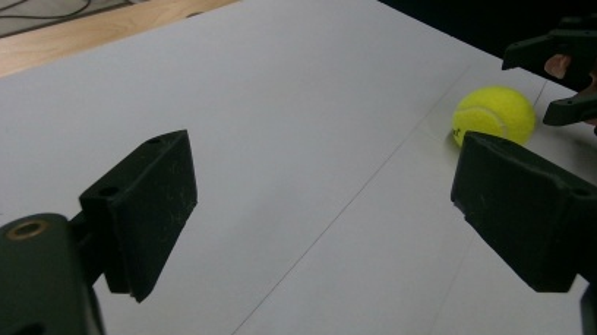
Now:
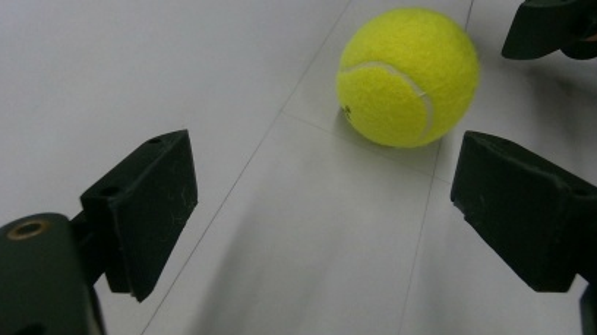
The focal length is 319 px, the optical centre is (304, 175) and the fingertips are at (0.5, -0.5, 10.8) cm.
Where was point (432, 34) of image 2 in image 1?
[512, 99]
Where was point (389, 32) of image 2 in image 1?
[490, 95]
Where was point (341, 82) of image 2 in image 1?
[457, 116]
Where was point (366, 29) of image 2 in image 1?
[477, 92]
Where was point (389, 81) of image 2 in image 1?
[486, 116]
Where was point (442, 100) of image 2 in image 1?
[512, 130]
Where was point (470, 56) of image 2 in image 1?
[530, 113]
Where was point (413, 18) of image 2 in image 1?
[503, 90]
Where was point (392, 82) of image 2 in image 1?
[488, 117]
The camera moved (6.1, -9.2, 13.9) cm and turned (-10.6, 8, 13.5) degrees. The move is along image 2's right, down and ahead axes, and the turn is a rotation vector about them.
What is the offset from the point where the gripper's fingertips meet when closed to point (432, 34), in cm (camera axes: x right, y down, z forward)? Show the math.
Match in image 1: (512, 99)
Lens distortion: small
Without the rotation = (512, 99) rotated by (10.6, -8, -13.5) degrees = (437, -1)
Disparity in y = -1 − 34 = -35 px
Pixels from centre = -1 − 175 = -176 px
Depth = (focal length × move down − pixels from centre × move ahead) / disparity = (319 × (-9.2) − (-176) × 13.9) / (-35) = (-2934.8 − (-2446.4)) / (-35) = -488.4 / (-35) = 14.0 cm
Right of the camera = (x − centre x) × depth / focal length = (432 − 304) × 14.0 / 319 = 5.6 cm
Down from the camera = (y − centre y) × depth / focal length = (34 − 175) × 14.0 / 319 = -6.2 cm
From the fingertips = (right, down, depth) − fingertips = (5.6, -6.2, 14.0) − (0.5, -0.5, 10.8) = (5.1, -5.7, 3.2) cm
If I closed now, would that point be between the fingertips? no
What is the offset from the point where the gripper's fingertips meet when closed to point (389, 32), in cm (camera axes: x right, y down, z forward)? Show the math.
Match in image 1: (490, 95)
Lens distortion: small
Without the rotation = (490, 95) rotated by (10.6, -8, -13.5) degrees = (416, -1)
Disparity in y = -1 − 32 = -33 px
Pixels from centre = -1 − 175 = -176 px
Depth = (focal length × move down − pixels from centre × move ahead) / disparity = (319 × (-9.2) − (-176) × 13.9) / (-33) = (-2934.8 − (-2446.4)) / (-33) = -488.4 / (-33) = 14.8 cm
Right of the camera = (x − centre x) × depth / focal length = (389 − 304) × 14.8 / 319 = 3.9 cm
Down from the camera = (y − centre y) × depth / focal length = (32 − 175) × 14.8 / 319 = -6.6 cm
From the fingertips = (right, down, depth) − fingertips = (3.9, -6.6, 14.8) − (0.5, -0.5, 10.8) = (3.4, -6.1, 4.0) cm
If I closed now, would that point be between the fingertips? no
